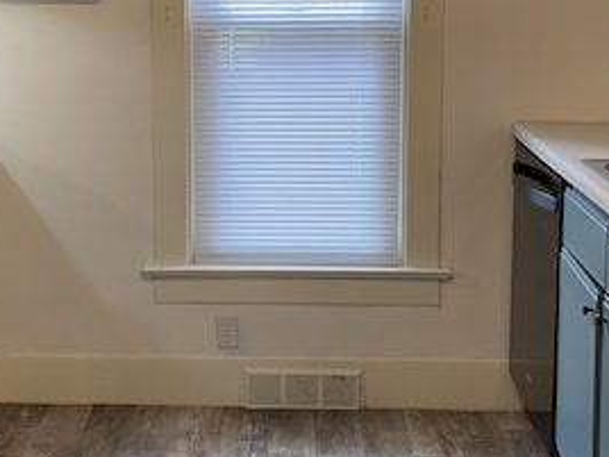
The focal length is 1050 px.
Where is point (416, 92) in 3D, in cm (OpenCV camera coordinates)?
(38, -46, 358)

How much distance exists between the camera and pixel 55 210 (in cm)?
369

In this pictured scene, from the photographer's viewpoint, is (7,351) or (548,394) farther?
(7,351)

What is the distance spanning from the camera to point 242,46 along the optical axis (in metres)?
3.56

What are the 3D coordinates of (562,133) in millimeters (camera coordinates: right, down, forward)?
(822, -309, 3411)

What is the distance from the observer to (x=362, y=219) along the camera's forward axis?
12.2 feet

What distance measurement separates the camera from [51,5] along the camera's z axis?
3492 mm

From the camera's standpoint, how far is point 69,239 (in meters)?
3.72

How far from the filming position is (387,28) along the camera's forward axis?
11.7 feet

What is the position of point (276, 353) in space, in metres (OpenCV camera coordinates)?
(-0.10, 0.43, 3.79)

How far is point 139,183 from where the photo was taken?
3659mm

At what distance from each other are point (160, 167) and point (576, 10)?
1508mm

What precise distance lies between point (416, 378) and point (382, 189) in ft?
2.22

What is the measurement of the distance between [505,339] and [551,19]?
3.69 feet

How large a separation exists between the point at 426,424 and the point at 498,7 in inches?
56.2

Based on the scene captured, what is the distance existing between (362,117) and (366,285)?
0.59 metres

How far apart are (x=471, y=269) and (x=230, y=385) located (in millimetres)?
940

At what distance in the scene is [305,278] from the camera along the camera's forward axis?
12.2 feet

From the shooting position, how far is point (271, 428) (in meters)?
3.64

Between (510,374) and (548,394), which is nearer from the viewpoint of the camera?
(548,394)
